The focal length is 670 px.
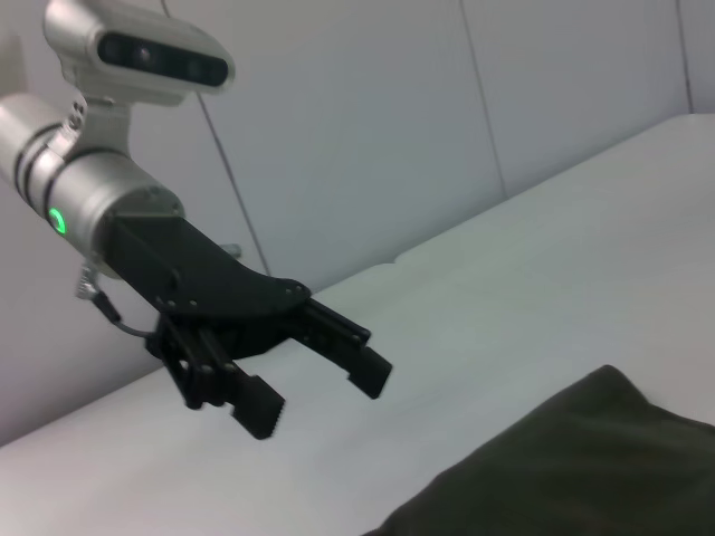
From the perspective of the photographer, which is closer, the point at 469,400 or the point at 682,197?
the point at 469,400

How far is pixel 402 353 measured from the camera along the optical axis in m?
0.65

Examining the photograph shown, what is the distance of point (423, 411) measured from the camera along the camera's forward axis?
549 mm

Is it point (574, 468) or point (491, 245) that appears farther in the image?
point (491, 245)

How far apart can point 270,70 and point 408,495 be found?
54.7 centimetres

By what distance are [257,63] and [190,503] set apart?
510 millimetres

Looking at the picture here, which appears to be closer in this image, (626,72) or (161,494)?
(161,494)

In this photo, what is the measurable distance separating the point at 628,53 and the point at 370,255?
1.693 ft

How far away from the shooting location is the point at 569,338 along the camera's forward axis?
0.58m

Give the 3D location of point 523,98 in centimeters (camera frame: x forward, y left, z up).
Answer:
(97.7, -22.8, 24.8)

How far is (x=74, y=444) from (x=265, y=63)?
0.47 meters

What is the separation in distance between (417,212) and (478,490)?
544mm

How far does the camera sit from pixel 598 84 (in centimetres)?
102.9

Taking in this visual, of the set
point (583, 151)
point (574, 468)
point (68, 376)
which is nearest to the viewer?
point (574, 468)

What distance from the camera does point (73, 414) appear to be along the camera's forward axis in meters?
0.76

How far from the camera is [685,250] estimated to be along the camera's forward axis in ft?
2.21

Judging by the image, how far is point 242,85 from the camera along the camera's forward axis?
0.81 metres

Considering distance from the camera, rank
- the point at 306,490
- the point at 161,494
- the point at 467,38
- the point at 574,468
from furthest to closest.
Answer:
the point at 467,38 > the point at 161,494 > the point at 306,490 > the point at 574,468

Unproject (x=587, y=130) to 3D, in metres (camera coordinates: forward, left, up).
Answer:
(1.038, -0.339, 0.215)

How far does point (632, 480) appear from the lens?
0.41 m

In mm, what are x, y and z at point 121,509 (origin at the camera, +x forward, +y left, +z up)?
(553, 197, -194)

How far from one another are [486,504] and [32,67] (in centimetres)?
61.8

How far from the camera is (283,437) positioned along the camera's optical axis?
1.896ft
